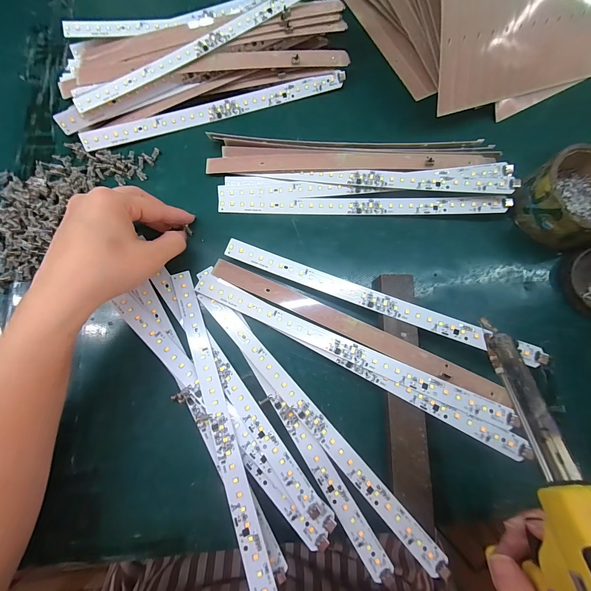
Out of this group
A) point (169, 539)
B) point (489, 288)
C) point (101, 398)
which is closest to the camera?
point (169, 539)

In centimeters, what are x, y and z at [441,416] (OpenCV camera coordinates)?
(11.8, 9.7, 22.8)

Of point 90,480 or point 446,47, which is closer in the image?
point 90,480

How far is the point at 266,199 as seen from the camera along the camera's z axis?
28.8 centimetres

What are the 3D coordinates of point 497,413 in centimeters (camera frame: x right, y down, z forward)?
(15.9, 9.2, 22.2)

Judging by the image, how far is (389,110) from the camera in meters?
0.314

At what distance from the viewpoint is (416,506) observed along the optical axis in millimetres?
219

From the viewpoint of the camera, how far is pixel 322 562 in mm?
295

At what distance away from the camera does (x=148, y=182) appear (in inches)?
11.44

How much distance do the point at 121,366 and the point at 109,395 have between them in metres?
0.026

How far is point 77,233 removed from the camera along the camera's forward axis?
0.639 feet

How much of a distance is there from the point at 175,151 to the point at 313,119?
0.152 metres

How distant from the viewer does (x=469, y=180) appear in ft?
0.887

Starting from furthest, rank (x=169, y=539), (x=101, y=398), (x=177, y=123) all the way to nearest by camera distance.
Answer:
(x=177, y=123)
(x=101, y=398)
(x=169, y=539)

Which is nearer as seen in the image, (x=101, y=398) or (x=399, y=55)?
(x=101, y=398)

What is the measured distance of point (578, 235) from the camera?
25.1 cm

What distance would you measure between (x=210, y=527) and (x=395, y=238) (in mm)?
300

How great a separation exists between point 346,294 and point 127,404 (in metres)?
0.215

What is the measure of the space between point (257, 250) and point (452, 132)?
9.82 inches

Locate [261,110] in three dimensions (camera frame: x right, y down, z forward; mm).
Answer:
(-37, -204, 313)

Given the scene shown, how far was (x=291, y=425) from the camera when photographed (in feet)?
0.789

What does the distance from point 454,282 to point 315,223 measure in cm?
14.8
